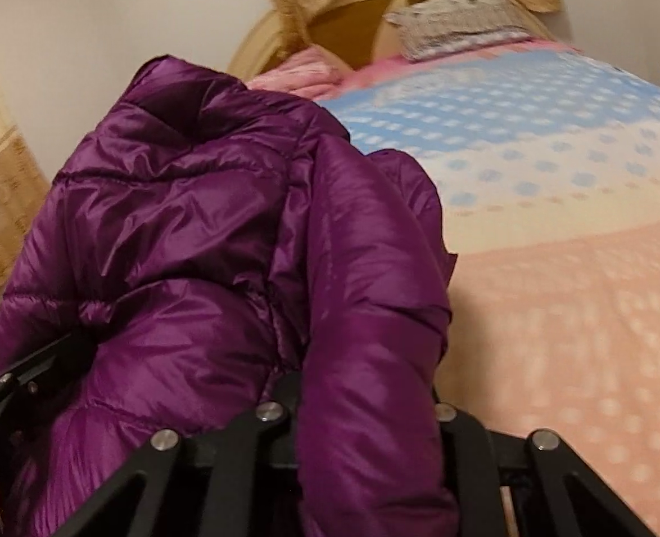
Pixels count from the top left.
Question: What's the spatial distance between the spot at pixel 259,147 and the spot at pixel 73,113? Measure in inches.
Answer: approx. 86.1 inches

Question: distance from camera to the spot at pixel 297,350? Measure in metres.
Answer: approx. 0.115 metres

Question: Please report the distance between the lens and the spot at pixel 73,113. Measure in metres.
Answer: approx. 1.480 metres

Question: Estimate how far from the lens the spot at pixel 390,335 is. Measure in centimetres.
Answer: approx. 7.8 centimetres

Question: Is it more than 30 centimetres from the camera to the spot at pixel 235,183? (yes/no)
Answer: no

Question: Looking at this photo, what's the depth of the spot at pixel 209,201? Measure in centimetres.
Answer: approx. 12.6 centimetres

